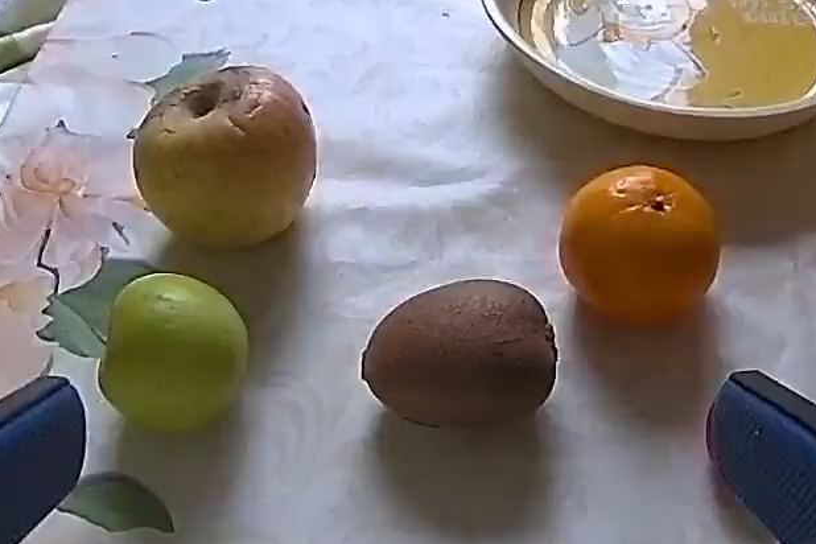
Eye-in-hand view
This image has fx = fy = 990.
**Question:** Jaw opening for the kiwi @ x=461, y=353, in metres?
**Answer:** 0.061 m wide.

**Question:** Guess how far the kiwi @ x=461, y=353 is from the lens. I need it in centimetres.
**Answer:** Estimated at 29.8 cm.

